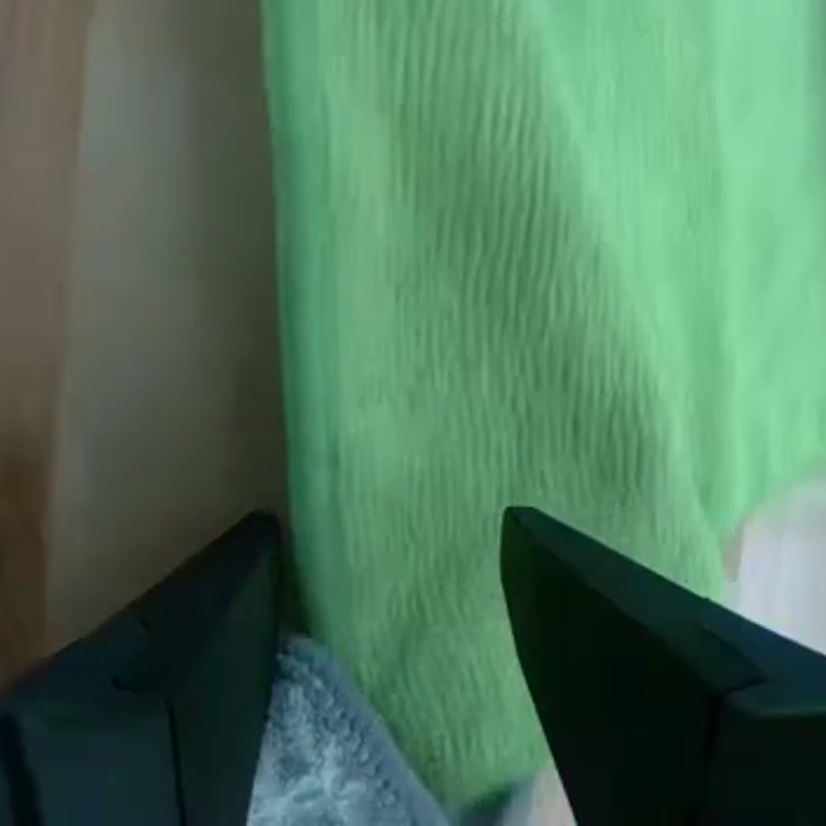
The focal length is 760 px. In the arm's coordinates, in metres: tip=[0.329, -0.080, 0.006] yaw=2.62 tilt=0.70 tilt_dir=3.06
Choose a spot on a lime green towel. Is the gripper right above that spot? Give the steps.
Lime green towel: at (630, 205)
Spot straight below the gripper: (373, 540)
Offset right in the picture ~ 0.067 m
Offset up in the picture ~ 0.056 m
Picture right, in the arm's axes = (cos(yaw), sin(yaw)) = (cos(2.62), sin(2.62)) = (-0.867, 0.498)
Picture up, in the arm's axes = (-sin(yaw), cos(yaw)) = (-0.498, -0.867)
Move = offset right * picture right + offset up * picture up = 0.067 * (-0.867, 0.498) + 0.056 * (-0.498, -0.867) = (-0.086, -0.015) m
Target = tip + move = (0.329, -0.080) + (-0.086, -0.015) = (0.243, -0.095) m
Distance to move = sqrt((-0.086)**2 + (-0.015)**2) = 0.087 m
Lined up (within 0.02 m)? 0.087 >= 0.02, so no
